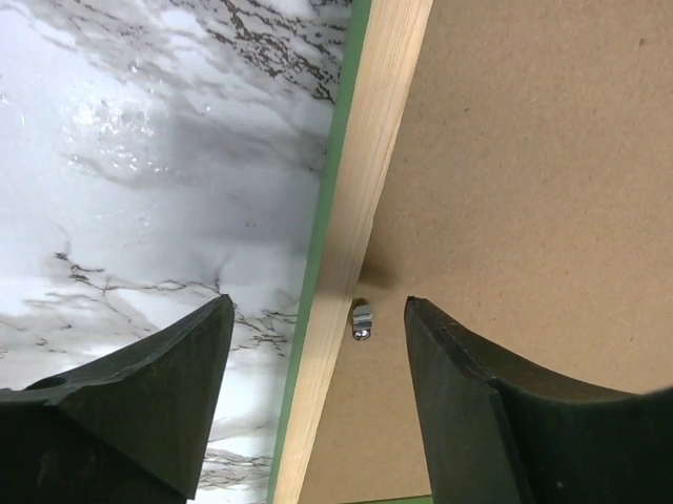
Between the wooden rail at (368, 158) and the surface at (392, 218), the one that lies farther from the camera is the surface at (392, 218).
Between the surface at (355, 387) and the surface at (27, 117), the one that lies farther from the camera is the surface at (355, 387).
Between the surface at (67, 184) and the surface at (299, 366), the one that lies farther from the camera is the surface at (299, 366).
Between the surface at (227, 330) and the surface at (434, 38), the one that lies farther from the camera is the surface at (227, 330).
